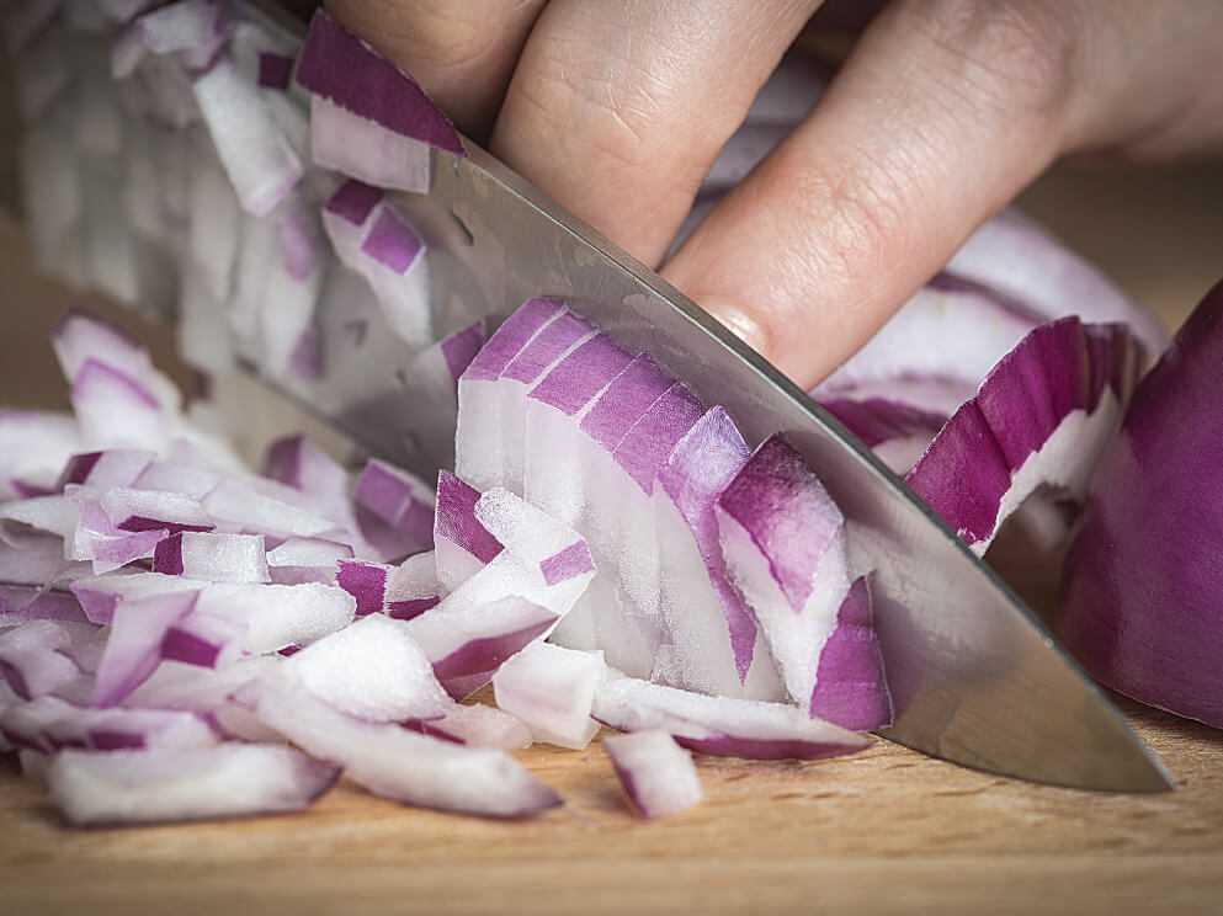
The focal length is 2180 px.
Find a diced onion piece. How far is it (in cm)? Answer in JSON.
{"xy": [403, 759], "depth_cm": 18.0}
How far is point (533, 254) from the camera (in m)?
0.209
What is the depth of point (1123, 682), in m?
0.206
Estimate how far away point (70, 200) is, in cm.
26.5
